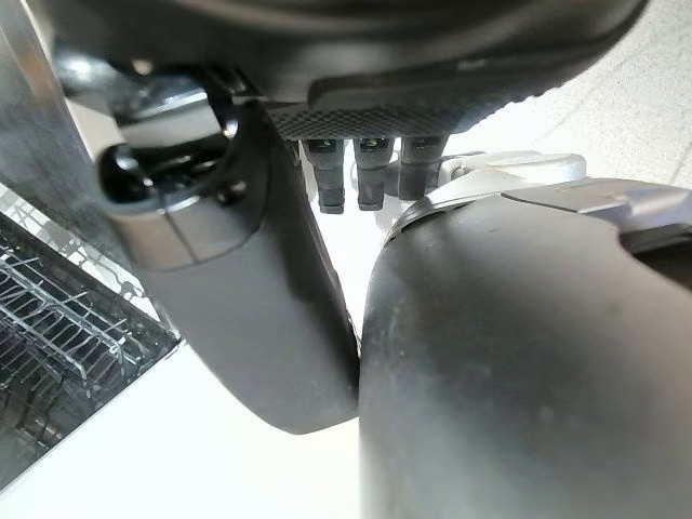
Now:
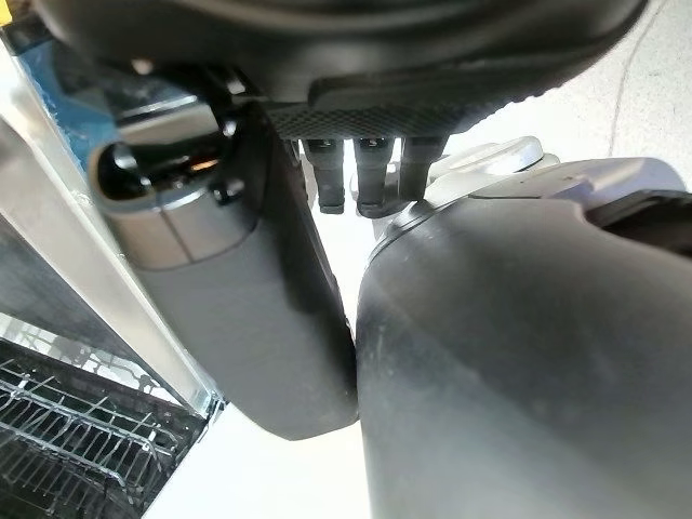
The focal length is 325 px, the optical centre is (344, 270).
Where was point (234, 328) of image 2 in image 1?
moved
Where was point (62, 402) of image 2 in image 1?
[40, 285]
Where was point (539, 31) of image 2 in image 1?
on the gripper
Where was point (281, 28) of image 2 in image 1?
on the gripper
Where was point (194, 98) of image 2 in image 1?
moved
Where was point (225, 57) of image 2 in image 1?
on the gripper
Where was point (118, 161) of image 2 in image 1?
on the gripper
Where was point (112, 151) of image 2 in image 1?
on the gripper
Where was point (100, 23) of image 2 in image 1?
on the gripper
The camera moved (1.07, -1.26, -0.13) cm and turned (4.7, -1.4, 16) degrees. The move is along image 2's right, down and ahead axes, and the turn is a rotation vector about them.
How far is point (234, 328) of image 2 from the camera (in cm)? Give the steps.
Match in image 1: it moved, so can't triangulate
Depth ≈ 6.9 cm
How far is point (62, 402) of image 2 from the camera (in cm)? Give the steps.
Match in image 1: (40, 285)
Lens distortion: small
Corrected for the turn = (40, 285) rotated by (-4.7, 1.4, -16) degrees = (69, 393)
Parallax in y = 393 - 402 = -9 px, too small to triangulate
Depth ≈ 45.5 cm
